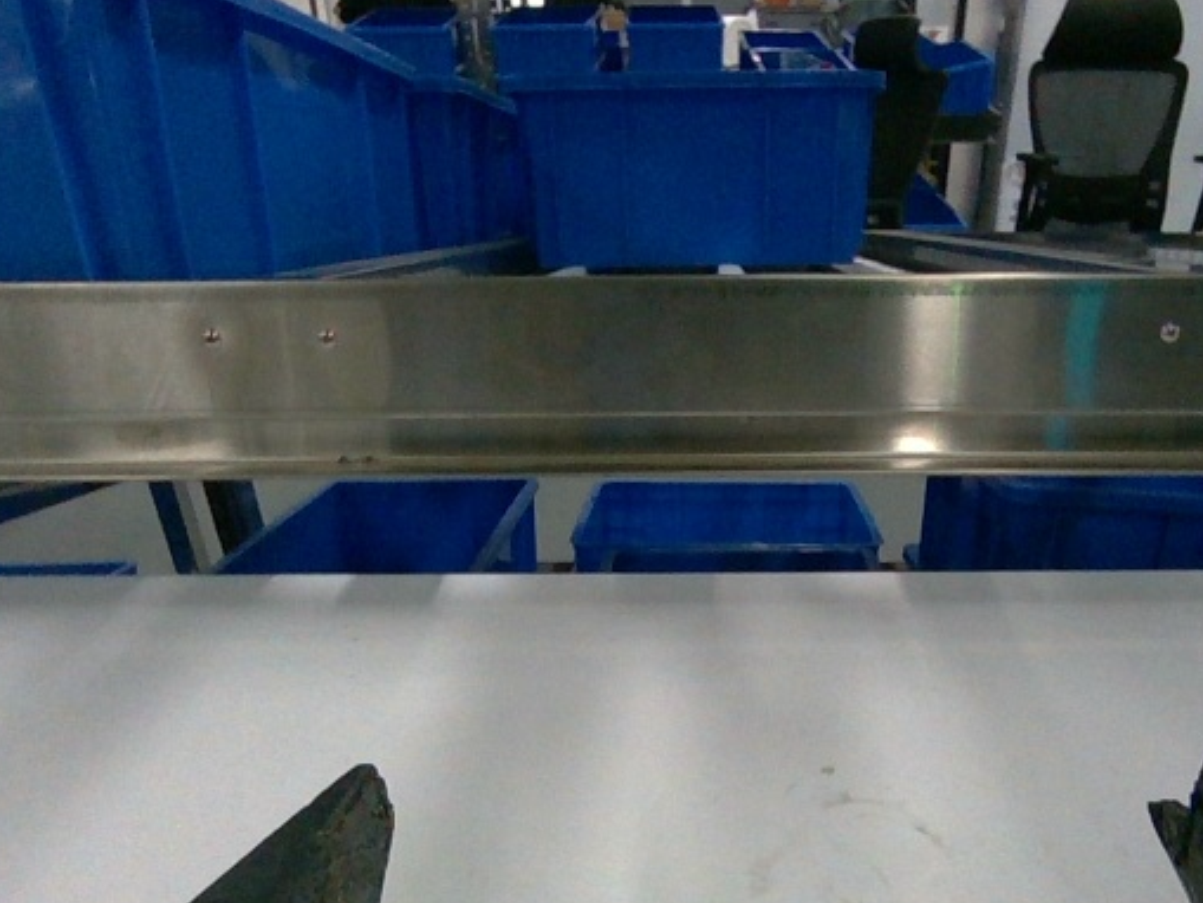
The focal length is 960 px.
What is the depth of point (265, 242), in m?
0.571
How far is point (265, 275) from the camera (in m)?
0.577
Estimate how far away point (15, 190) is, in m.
0.448
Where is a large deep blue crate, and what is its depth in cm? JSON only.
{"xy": [774, 178], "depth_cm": 91.1}
